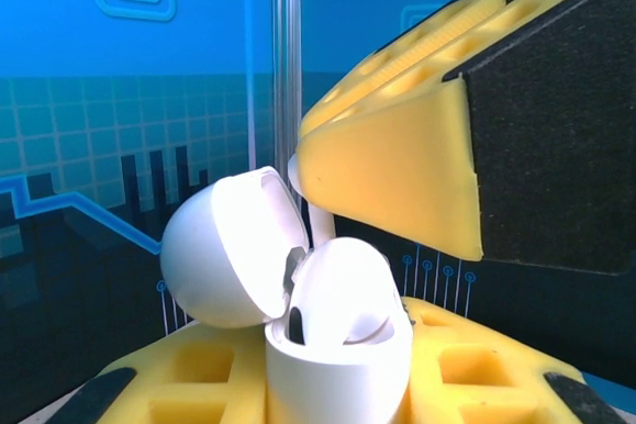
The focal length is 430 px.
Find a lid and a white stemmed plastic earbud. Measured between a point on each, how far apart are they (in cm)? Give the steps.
Lid: pixel (230, 238), depth: about 5.4 cm
White stemmed plastic earbud: pixel (345, 293), depth: about 6.0 cm
Difference across the image: about 1.7 cm
Depth difference = 6.0 - 5.4 = 0.6 cm
Straight-line distance = sqrt(difference across the image^2 + depth difference^2) = sqrt(1.7^2 + 0.6^2) = 1.8 cm
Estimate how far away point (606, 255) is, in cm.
8.2
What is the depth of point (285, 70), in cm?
78.3
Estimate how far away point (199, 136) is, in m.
0.677
